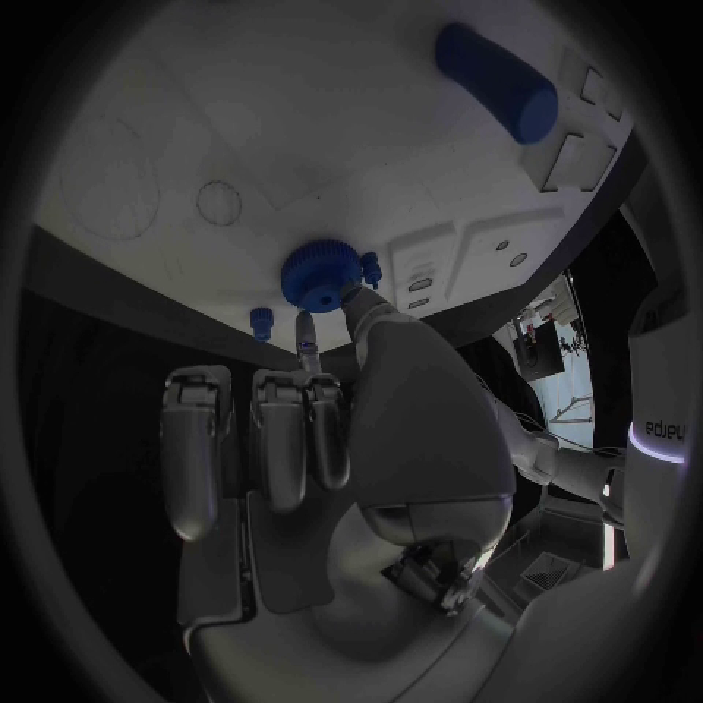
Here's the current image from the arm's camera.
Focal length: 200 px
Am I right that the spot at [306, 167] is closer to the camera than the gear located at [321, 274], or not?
yes
